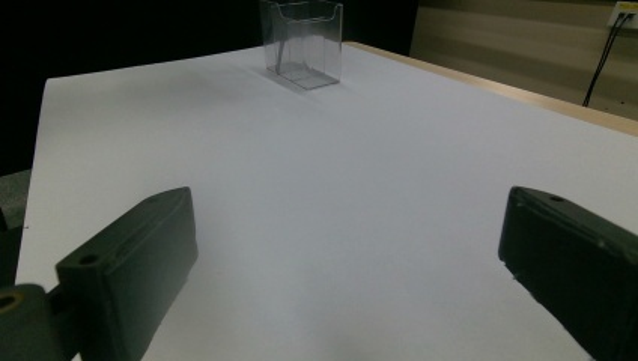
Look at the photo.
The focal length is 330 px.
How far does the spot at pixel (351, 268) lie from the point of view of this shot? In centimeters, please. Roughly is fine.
about 19 cm
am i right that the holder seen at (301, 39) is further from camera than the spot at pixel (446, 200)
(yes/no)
yes
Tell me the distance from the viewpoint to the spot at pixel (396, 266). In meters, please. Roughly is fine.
about 0.19 m
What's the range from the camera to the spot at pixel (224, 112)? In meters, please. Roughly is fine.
about 0.39 m
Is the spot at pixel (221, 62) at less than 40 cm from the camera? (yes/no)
no
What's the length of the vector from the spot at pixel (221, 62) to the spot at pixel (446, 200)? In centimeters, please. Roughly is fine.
about 47 cm
